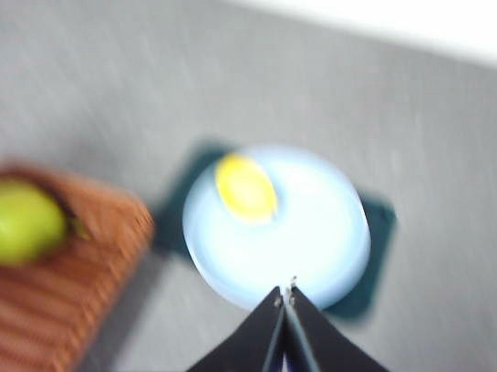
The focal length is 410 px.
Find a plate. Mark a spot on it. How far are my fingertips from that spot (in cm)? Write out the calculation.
Where the fingertips would meet: pixel (288, 316), depth ≈ 12.3 cm
Plate: pixel (296, 236), depth ≈ 45.9 cm
Forward = object depth - fingertip depth = 45.9 - 12.3 = 33.6 cm
Right of the fingertips ≈ 1.2 cm
Down from the fingertips ≈ -0.8 cm
Total distance = sqrt(forward^2 + right^2 + down^2) = sqrt(33.6^2 + 1.2^2 + (-0.8)^2) = 33.6 cm
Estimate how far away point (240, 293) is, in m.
0.421
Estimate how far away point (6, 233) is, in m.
0.375
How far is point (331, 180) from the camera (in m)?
0.483
